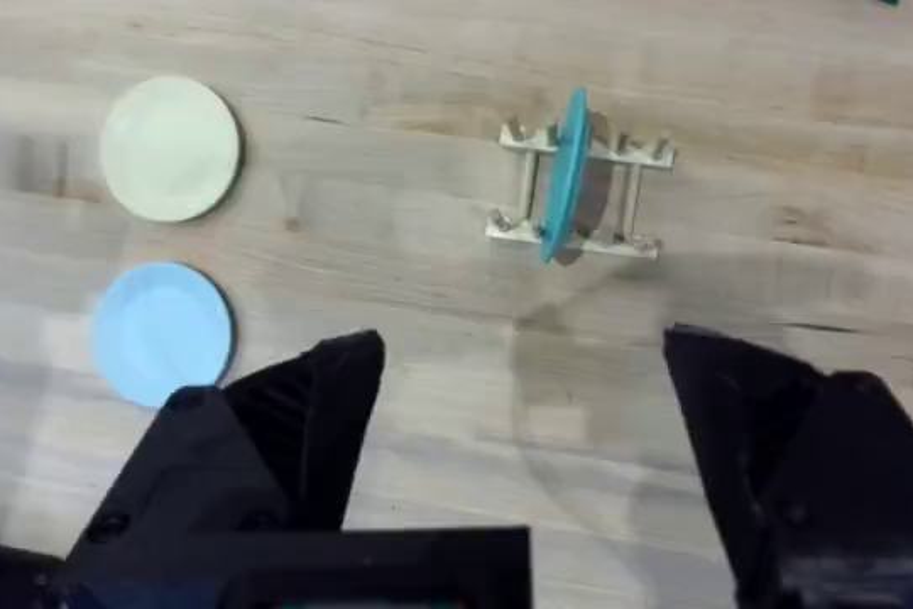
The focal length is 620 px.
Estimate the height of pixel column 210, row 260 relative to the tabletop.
It's 0 mm up.
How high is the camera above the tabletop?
It's 467 mm up.
